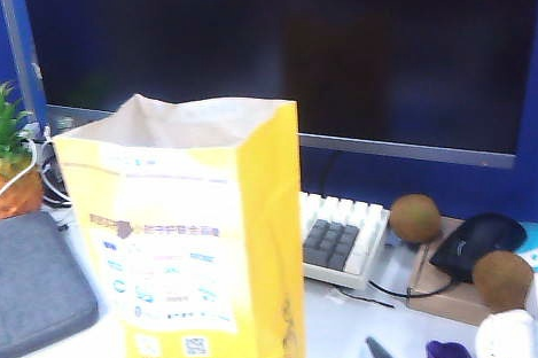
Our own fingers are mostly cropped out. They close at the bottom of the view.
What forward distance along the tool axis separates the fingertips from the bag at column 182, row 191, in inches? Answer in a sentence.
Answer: Looking down the gripper's axis, the fingertips are behind the bag at column 182, row 191 by 8.9in.
